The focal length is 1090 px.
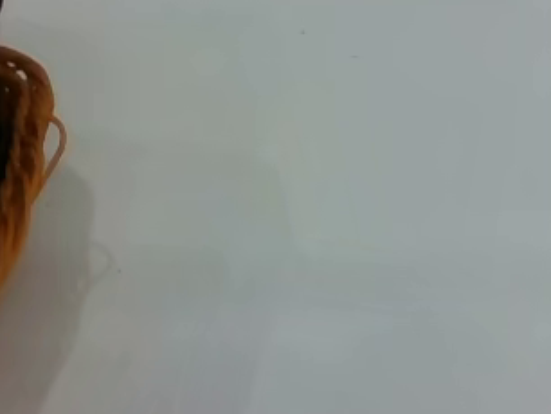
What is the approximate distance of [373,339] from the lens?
53.0 centimetres

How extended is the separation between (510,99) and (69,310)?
26.8 centimetres

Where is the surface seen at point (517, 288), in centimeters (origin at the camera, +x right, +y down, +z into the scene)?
(12.0, 4.1, 54.4)

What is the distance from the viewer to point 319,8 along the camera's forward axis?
66.0 cm

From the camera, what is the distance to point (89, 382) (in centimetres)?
52.1

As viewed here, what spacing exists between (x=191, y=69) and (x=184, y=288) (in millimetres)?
148

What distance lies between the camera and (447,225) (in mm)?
566

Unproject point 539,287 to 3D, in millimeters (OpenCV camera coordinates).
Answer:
(131, 40, 544)

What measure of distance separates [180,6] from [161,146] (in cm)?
10.8

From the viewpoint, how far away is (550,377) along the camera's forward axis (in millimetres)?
516

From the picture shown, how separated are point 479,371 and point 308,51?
222mm

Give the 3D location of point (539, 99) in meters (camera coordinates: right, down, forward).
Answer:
(0.147, -0.060, 0.613)

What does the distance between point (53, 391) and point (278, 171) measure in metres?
0.167

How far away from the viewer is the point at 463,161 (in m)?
0.590

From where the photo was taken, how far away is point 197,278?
553mm

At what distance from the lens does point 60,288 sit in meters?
0.552

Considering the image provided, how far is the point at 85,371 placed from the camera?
0.525m

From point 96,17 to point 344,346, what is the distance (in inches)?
10.48
